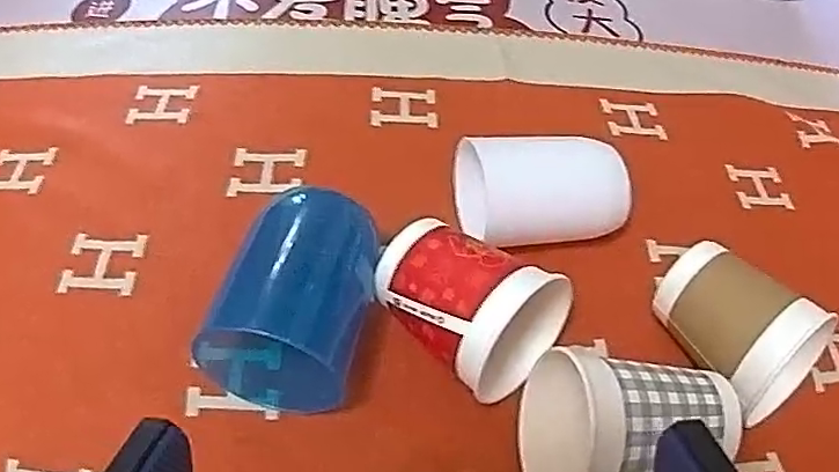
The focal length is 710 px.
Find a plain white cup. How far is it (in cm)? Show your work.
Position in the image: (519, 193)
Edge pixels: (455, 192), (631, 192)
Apparent span = 631 - 455 = 176 px
True span ~ 10.7 cm
Depth = focal length * true span / apparent span = 710 * 10.7 / 176 = 43.2 cm
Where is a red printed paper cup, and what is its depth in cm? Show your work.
Position in the image: (487, 312)
Edge pixels: (423, 345), (511, 256)
Apparent span = sqrt((511 - 423)**2 + (345 - 256)**2) = 125 px
True span ~ 6.1 cm
Depth = focal length * true span / apparent span = 710 * 6.1 / 125 = 34.6 cm
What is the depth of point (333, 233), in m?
0.356
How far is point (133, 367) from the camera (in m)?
0.350
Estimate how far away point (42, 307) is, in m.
0.368
